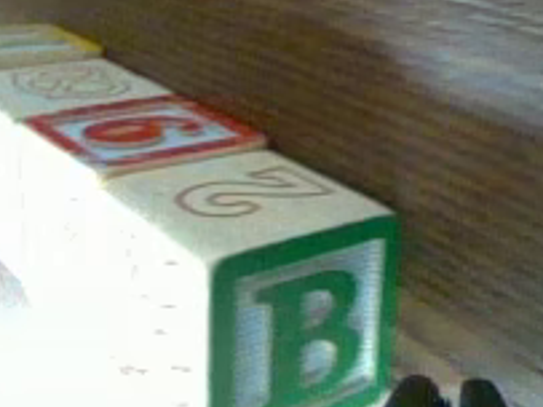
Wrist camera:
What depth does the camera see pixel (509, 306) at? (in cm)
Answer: 10.6 centimeters
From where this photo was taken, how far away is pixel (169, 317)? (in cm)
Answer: 11.3 centimeters
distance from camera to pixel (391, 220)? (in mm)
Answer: 118 millimeters
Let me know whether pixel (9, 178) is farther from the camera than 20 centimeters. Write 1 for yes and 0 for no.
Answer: 0
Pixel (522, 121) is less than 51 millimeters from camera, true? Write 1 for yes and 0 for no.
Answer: 0
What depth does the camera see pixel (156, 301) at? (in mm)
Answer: 116 millimeters
